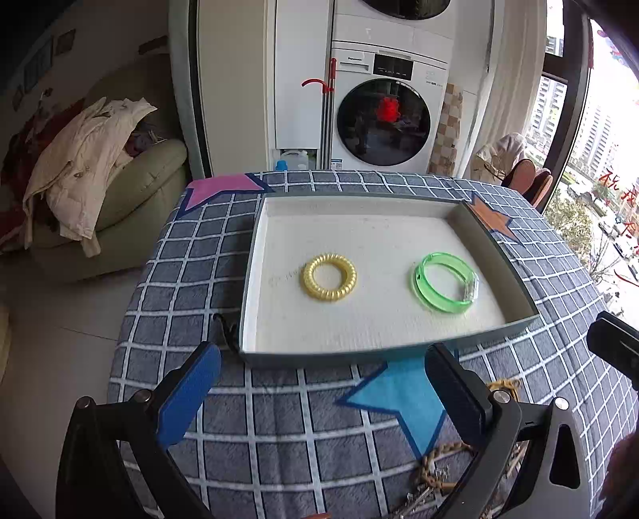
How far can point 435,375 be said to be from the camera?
0.305ft

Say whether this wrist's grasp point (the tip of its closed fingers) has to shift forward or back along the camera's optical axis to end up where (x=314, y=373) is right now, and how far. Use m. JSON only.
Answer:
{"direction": "forward", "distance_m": 0.054}

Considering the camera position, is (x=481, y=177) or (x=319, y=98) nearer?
(x=481, y=177)

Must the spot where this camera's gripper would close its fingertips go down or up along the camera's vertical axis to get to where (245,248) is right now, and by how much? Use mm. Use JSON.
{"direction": "up", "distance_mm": 64}

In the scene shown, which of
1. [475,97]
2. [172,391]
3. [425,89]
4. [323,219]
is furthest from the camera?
[475,97]

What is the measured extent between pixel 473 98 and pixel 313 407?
172.2cm

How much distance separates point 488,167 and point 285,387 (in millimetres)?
1155

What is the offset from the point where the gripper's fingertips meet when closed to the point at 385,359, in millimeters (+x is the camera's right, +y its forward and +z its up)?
(51, 53, -34)

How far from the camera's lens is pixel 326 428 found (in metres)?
0.153

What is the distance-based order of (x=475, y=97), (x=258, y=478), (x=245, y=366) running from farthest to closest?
1. (x=475, y=97)
2. (x=245, y=366)
3. (x=258, y=478)

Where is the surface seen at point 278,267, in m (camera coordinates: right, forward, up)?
(-0.046, 0.256, 0.006)

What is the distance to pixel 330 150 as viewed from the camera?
3.479ft

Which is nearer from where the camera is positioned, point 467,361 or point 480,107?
point 467,361

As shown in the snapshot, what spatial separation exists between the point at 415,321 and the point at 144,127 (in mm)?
1172

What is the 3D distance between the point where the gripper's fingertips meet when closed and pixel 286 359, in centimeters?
5.0

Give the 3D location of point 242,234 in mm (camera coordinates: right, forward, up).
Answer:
(-100, 293, 48)

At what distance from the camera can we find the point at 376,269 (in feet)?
0.845

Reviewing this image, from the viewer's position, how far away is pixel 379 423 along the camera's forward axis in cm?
15.6

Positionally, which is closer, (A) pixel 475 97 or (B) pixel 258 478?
(B) pixel 258 478

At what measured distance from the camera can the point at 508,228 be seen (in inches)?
13.66

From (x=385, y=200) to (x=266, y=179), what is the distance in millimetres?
202

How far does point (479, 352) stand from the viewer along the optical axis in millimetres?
194

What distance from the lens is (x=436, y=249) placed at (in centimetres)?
28.7

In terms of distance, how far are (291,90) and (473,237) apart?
1.109 meters

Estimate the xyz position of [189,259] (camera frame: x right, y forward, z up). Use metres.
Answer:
(-0.159, 0.265, 0.016)

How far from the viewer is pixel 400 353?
6.94 inches
